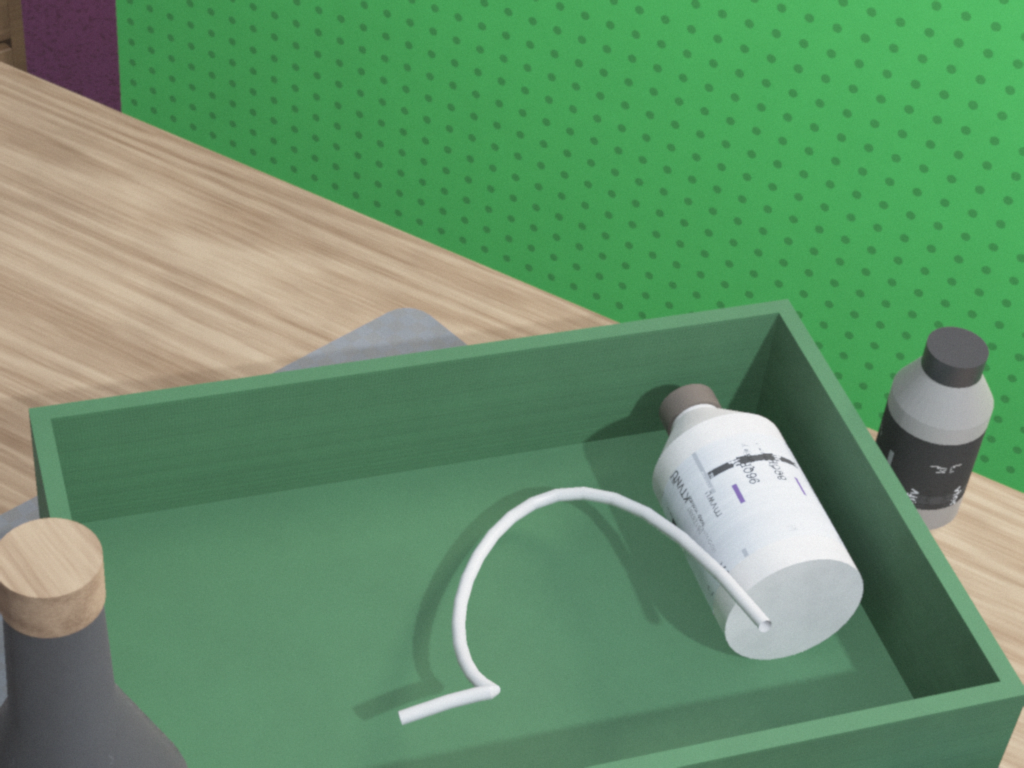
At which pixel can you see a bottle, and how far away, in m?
(753, 525), 0.928 m

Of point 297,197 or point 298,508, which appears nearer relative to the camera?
point 298,508

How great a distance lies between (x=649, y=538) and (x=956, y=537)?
158 millimetres

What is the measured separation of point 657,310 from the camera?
144.3cm

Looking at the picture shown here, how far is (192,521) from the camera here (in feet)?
3.24

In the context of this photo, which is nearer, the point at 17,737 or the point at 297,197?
the point at 17,737

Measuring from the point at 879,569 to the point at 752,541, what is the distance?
7.6 centimetres

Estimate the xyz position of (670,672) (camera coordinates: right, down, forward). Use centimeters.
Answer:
(7.3, 13.3, 94.5)

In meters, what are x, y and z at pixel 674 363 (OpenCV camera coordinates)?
(0.082, -0.010, 1.031)

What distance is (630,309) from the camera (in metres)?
1.46

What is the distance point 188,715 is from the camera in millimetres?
903

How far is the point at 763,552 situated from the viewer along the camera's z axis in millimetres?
918

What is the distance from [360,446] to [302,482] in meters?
0.03

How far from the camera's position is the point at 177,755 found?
656 mm

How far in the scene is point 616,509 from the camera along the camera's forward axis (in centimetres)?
101.8

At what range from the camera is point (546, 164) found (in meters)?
1.42

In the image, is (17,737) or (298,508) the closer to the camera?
(17,737)

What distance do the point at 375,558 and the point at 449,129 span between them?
0.53 m
